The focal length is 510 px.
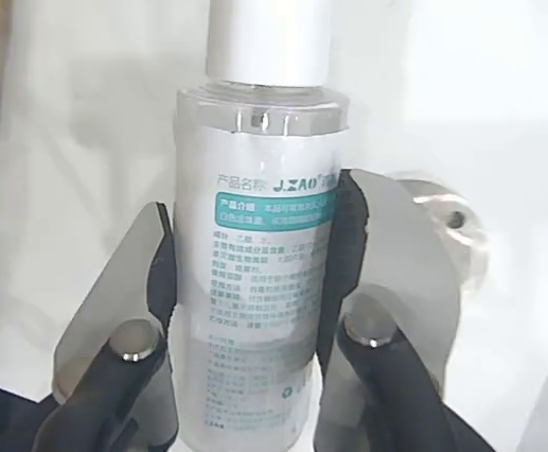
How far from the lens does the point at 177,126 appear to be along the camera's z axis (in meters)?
0.110

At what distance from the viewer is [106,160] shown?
0.218m

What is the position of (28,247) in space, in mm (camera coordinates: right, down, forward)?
(-118, 11, 238)

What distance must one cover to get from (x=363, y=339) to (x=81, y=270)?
183 mm

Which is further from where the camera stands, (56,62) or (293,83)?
(56,62)

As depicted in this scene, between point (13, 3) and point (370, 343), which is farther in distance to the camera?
point (13, 3)

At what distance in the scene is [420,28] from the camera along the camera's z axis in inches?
7.01

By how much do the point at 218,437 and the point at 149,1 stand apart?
161 mm

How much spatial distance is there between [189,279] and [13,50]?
0.163 meters

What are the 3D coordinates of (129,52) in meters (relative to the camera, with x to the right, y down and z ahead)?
(-0.060, -0.070, 0.203)

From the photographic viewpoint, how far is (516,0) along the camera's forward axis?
0.169m

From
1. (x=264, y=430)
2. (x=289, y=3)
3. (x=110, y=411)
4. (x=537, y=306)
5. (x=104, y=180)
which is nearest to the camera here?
(x=110, y=411)

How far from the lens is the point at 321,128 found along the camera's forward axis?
104mm

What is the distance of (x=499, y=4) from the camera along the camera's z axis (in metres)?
0.171

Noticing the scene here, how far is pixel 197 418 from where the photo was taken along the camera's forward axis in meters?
0.125

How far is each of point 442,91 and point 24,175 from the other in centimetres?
18.3

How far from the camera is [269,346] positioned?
117 millimetres

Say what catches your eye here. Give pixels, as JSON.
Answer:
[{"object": "round metal fitting", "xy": [447, 228]}, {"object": "small clear spray bottle", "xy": [262, 174]}]
